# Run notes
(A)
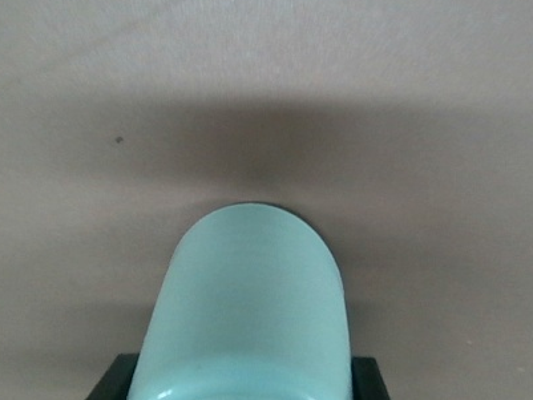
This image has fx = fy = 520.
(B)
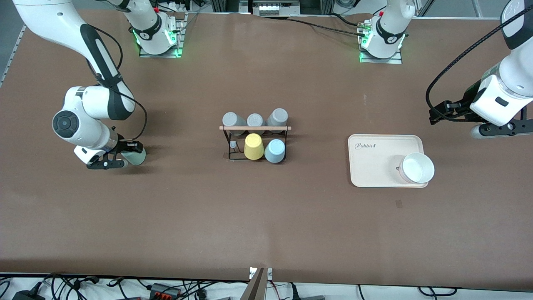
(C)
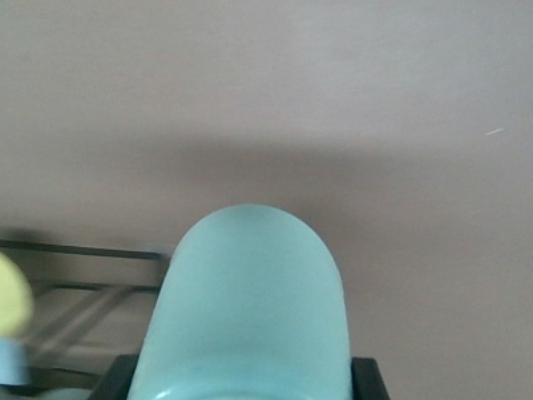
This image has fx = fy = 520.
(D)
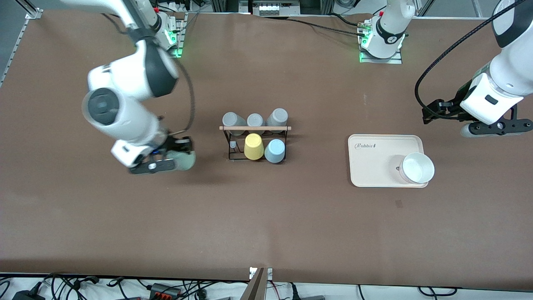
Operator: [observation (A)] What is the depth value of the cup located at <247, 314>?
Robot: 135mm from the camera.
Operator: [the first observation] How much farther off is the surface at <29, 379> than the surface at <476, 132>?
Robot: The surface at <29, 379> is farther by 31mm.
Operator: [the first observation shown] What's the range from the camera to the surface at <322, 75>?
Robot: It's about 177mm away.
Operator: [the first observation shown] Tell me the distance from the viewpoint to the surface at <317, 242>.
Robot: 185mm, roughly.
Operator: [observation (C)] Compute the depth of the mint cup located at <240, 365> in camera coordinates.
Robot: 127mm from the camera.
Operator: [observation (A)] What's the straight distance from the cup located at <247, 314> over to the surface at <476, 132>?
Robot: Estimated: 107mm.
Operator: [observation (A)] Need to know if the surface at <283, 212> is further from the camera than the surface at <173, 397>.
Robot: yes
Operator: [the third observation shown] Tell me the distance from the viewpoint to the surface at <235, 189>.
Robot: 384mm.
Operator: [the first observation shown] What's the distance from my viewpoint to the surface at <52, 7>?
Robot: Estimated at 173mm.
